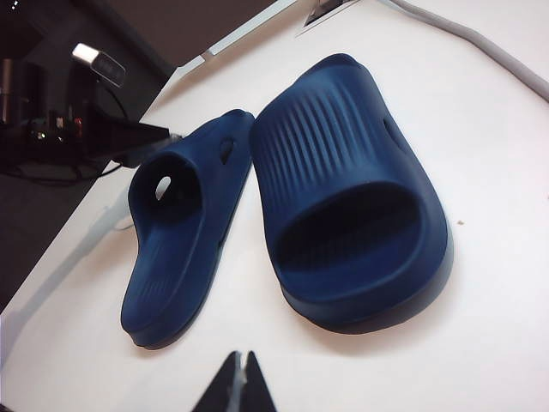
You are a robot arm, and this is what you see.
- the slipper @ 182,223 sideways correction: left by 9 centimetres
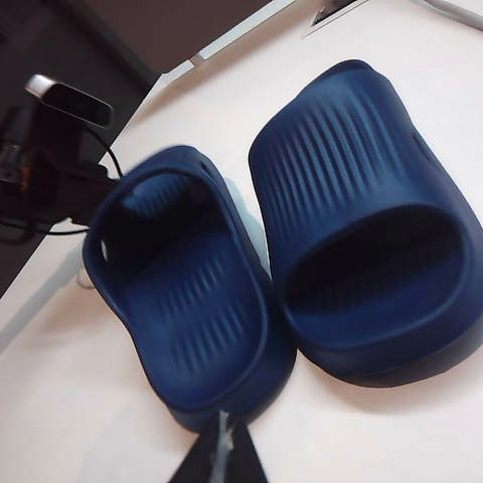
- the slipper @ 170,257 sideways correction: left by 7 centimetres
